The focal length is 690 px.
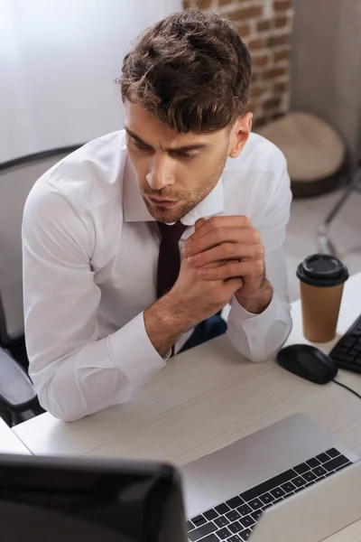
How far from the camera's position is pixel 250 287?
1.22 meters

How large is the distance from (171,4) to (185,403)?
2.07 metres

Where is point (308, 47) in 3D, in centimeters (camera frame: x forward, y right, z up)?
(338, 63, 109)

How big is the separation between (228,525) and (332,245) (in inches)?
83.7

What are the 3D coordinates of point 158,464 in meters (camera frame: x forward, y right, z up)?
(0.52, -0.02, -0.14)

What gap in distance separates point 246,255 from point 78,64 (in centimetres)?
178

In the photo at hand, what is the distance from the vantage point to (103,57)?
8.86ft

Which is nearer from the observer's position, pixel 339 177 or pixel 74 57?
pixel 74 57

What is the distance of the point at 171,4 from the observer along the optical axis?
279 centimetres

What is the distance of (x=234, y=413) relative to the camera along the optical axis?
115 cm

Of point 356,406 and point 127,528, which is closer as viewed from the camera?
point 127,528

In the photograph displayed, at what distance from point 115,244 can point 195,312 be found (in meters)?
0.21

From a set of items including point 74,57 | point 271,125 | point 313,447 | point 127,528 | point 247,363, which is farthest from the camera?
point 271,125

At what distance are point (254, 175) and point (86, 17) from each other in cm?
149

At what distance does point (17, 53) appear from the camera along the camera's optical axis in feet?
8.17

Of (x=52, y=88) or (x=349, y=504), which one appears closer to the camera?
(x=349, y=504)

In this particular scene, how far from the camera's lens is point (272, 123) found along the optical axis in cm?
346

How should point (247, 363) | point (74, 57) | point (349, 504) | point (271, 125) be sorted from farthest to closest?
point (271, 125) > point (74, 57) > point (247, 363) > point (349, 504)

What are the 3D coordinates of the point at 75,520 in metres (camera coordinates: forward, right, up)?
(0.52, -0.08, -0.19)

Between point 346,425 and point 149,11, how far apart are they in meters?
2.09

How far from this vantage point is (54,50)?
8.43 feet

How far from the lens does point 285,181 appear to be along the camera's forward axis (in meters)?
1.46

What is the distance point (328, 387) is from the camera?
1.20 metres
